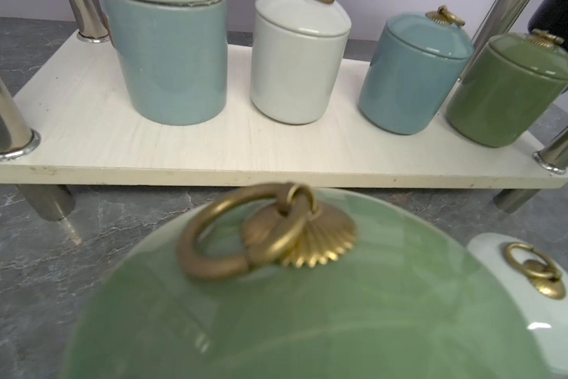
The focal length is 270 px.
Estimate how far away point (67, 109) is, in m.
0.200
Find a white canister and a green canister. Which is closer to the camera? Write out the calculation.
White canister: pixel (301, 21), depth ≈ 18.0 cm
Green canister: pixel (522, 70), depth ≈ 22.2 cm
Compare the depths: 18.0 < 22.2
Closer: white canister
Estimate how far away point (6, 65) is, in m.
0.324
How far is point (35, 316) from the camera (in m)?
0.168
